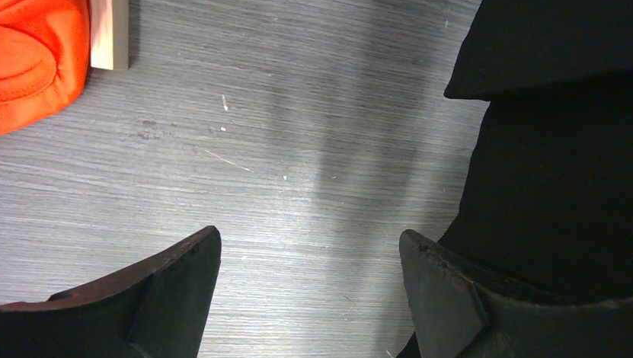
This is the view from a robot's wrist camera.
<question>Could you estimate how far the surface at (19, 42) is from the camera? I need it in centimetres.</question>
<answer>18.5 cm</answer>
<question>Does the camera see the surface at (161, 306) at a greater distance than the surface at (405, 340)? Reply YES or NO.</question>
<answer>NO</answer>
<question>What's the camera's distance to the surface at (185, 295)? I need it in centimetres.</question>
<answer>10.4 cm</answer>
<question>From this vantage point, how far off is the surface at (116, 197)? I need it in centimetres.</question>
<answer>23.1 cm</answer>
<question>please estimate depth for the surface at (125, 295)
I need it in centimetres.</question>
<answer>7.2 cm</answer>
